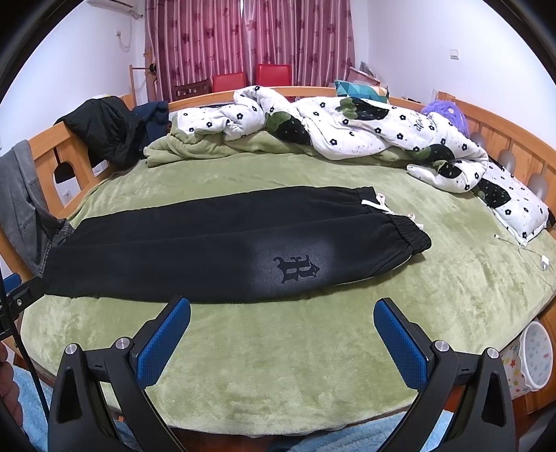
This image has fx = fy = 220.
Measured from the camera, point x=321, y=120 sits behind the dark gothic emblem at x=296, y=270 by 42.1 centimetres.
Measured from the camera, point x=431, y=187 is 61.7 centimetres away.
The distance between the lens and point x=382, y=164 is 74.2 centimetres.
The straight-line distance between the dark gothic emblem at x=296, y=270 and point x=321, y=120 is 65.6 centimetres.
